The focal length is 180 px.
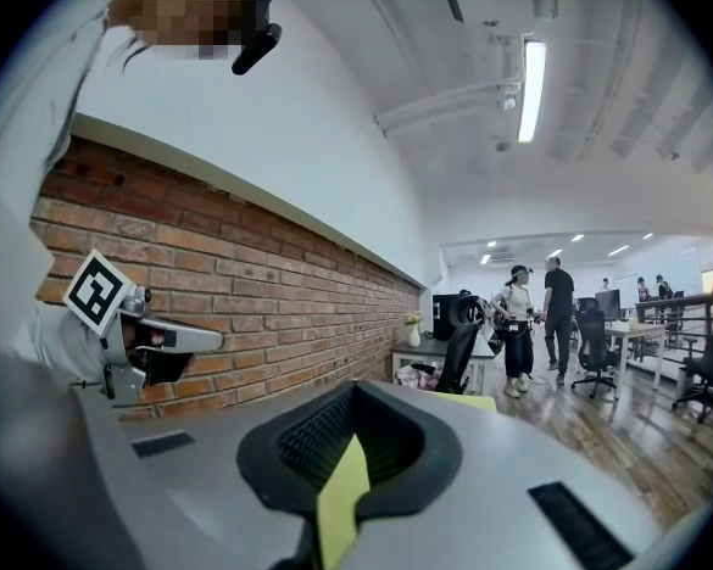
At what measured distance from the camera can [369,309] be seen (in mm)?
1280

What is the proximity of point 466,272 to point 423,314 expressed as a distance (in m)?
3.759

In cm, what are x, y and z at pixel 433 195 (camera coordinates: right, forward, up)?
(126.6, 274.3, 149.1)

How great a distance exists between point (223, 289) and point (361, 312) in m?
0.831

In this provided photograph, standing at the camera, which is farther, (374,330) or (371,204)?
(374,330)

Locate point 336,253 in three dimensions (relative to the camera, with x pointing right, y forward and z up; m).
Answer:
(-0.107, 0.995, 0.170)

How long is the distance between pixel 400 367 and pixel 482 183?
2.972 m

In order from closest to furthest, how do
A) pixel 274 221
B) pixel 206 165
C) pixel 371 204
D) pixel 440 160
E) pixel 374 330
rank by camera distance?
pixel 206 165 → pixel 274 221 → pixel 371 204 → pixel 374 330 → pixel 440 160

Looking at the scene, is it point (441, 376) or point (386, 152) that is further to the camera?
point (386, 152)

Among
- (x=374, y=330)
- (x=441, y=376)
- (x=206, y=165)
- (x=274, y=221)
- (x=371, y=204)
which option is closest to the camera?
(x=206, y=165)

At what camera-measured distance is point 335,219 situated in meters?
0.769

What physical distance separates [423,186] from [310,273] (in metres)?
2.725

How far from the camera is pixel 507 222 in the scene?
85.49 inches

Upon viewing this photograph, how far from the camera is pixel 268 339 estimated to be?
60.7 cm

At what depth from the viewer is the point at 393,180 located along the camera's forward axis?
60.72 inches

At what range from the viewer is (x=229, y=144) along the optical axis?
0.368 meters

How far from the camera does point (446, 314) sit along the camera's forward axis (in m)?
1.730

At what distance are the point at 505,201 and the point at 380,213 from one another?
241.7 cm

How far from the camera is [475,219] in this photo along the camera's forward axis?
2409 mm

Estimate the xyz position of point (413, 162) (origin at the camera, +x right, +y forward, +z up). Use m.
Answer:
(0.764, 2.154, 1.654)

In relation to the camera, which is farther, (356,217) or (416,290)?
(416,290)

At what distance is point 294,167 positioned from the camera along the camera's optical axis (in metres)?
0.571

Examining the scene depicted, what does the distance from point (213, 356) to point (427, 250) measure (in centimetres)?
284.6
